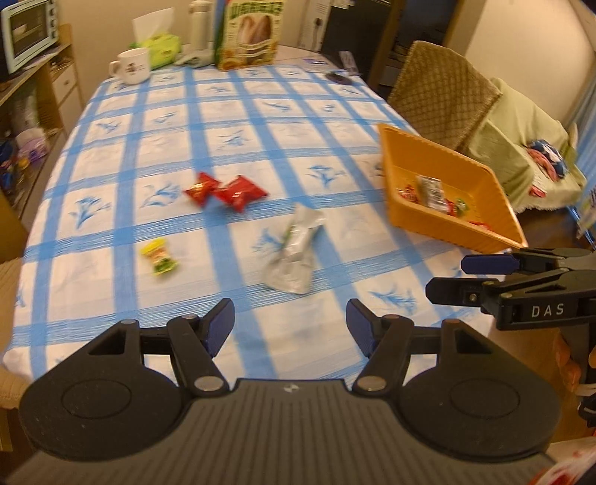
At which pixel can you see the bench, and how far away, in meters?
(238, 111), 0.509 meters

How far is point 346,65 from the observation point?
0.681 m

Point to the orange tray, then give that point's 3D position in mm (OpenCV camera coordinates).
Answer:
[428, 150], at (256, -158, 456)

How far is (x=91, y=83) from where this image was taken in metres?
1.045

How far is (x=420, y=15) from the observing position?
204.8 centimetres

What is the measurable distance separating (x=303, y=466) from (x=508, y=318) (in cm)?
14.1

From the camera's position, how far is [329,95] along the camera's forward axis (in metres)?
0.637

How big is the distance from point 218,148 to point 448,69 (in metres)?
0.959

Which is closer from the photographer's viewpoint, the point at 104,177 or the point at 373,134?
the point at 104,177

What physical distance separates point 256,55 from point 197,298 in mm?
702

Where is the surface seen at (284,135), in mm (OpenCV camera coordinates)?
(-12, -180, 478)

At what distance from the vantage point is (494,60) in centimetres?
146.7

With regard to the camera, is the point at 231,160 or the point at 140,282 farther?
the point at 231,160

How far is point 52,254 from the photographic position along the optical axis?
0.257 metres

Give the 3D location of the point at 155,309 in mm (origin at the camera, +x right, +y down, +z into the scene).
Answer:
(-137, 74, 253)

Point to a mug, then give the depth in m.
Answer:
(132, 67), 0.507 m

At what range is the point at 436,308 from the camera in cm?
31.2

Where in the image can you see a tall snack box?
[249,33]

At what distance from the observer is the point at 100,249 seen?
279mm

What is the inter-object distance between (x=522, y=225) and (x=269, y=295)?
2602mm

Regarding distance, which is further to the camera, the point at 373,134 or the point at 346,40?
the point at 346,40

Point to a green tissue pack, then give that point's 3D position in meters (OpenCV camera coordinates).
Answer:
(161,46), at (-0.365, -0.536, 0.594)

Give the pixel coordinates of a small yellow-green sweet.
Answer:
(159, 257)
